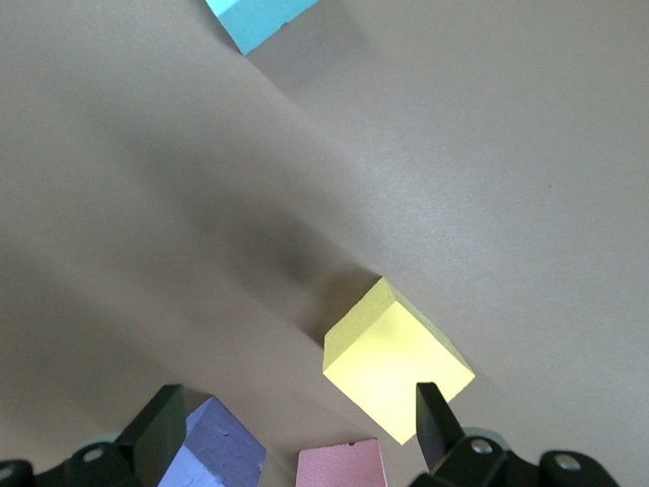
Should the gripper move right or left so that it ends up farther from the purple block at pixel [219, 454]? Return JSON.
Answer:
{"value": "right"}
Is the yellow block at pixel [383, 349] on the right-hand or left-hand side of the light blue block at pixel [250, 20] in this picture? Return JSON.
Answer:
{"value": "right"}
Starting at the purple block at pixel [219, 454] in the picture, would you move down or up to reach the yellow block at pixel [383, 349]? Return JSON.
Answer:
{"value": "up"}
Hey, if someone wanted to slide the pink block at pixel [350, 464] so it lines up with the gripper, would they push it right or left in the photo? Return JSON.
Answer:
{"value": "left"}
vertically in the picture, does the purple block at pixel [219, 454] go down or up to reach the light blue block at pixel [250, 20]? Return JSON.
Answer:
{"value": "up"}
